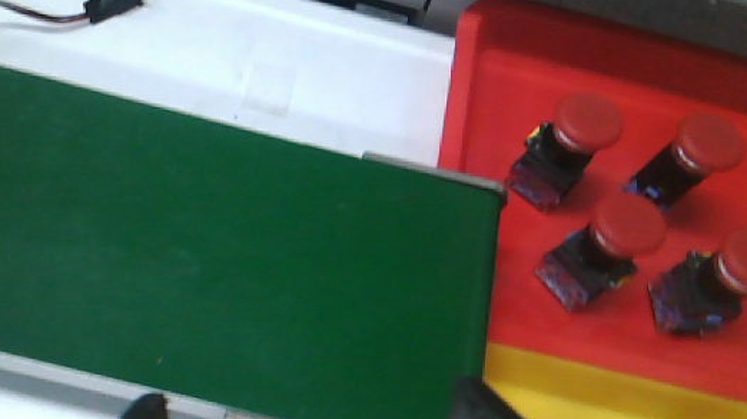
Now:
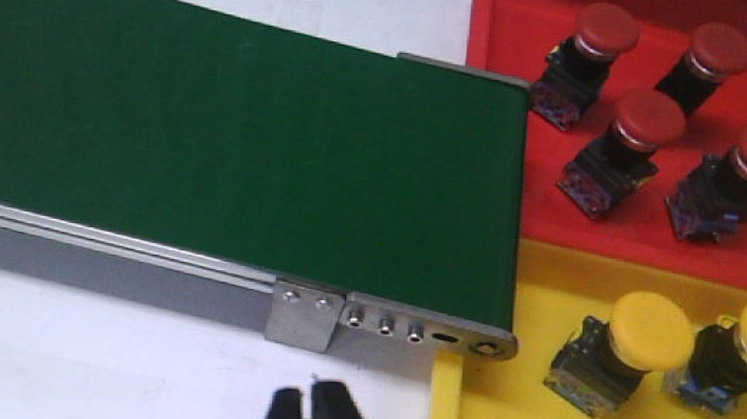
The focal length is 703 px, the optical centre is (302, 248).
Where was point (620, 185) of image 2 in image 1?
[597, 284]
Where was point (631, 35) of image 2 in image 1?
[614, 127]
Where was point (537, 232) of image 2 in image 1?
[508, 336]
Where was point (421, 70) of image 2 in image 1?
[388, 168]
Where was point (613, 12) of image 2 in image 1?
[594, 99]
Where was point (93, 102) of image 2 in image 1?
[40, 212]
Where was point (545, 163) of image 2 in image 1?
[523, 248]
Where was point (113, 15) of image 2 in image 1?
[65, 111]
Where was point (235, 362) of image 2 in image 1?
out of view
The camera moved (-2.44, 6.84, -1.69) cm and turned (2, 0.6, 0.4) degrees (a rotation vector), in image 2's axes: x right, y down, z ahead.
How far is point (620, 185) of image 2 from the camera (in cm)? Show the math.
Match in image 1: (597, 284)
Lens distortion: small
With the camera's turn undone = (597, 284) rotated by (-2, -0.6, -0.4) degrees = (589, 306)
Shift in y = 306 − 185 = 121 px
Pixels from centre = 306 − 248 = 58 px
Depth = (focal length × move down − pixels from centre × move ahead) / shift = (703 × 6.84 − 58 × (-1.69)) / 121 = (4808.52 − (-98.02)) / 121 = 4906.54 / 121 = 40.5 cm
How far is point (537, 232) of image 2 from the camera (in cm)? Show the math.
Match in image 1: (508, 336)
Lens distortion: small
With the camera's turn undone = (508, 336) rotated by (-2, -0.6, -0.4) degrees = (502, 359)
Shift in y = 359 − 232 = 127 px
Pixels from centre = 359 − 248 = 111 px
Depth = (focal length × move down − pixels from centre × move ahead) / shift = (703 × 6.84 − 111 × (-1.69)) / 127 = (4808.52 − (-187.59)) / 127 = 4996.11 / 127 = 39.3 cm
